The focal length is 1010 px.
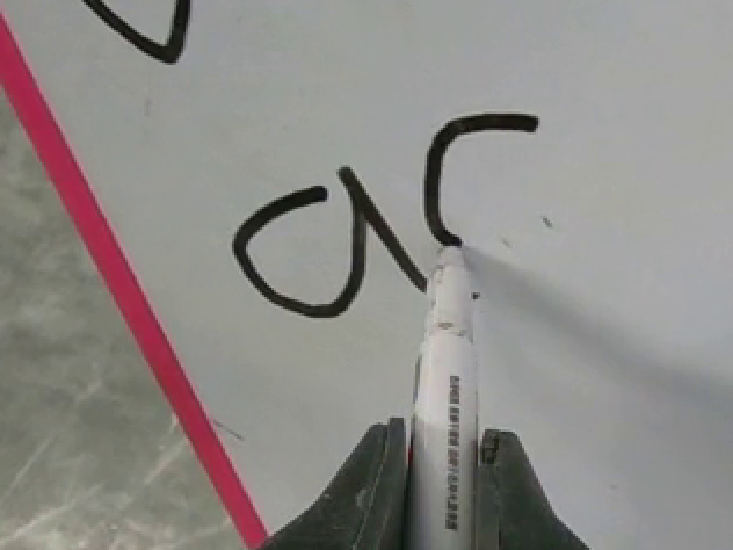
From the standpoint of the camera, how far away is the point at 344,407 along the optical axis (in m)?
0.210

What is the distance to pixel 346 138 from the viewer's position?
0.590ft

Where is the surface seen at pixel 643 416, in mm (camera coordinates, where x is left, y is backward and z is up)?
(-57, -201, -29)

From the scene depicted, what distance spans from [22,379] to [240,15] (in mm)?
217

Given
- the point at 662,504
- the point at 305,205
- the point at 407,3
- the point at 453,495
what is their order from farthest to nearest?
the point at 662,504 → the point at 305,205 → the point at 407,3 → the point at 453,495

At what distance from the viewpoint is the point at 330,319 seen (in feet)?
0.655

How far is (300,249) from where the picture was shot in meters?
0.193

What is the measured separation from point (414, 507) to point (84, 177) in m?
0.097

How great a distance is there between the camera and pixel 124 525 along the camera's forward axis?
1.079 ft

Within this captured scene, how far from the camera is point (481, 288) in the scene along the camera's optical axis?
19.2 centimetres

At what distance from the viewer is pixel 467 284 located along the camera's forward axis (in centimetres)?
17.7

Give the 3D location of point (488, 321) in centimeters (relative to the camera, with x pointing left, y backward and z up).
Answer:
(-2.4, -19.4, -0.9)

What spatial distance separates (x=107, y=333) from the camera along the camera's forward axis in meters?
0.345

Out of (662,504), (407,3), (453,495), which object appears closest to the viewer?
(453,495)

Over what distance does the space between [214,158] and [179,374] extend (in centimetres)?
5.0

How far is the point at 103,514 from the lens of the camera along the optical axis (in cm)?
33.2

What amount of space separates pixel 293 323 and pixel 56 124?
0.056 metres

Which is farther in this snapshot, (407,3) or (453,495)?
(407,3)

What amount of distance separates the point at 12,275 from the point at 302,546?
28.8 cm

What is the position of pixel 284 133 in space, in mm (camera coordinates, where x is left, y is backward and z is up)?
(14, -181, 25)

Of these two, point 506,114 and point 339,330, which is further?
point 339,330

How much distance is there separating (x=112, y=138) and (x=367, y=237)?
4.8cm
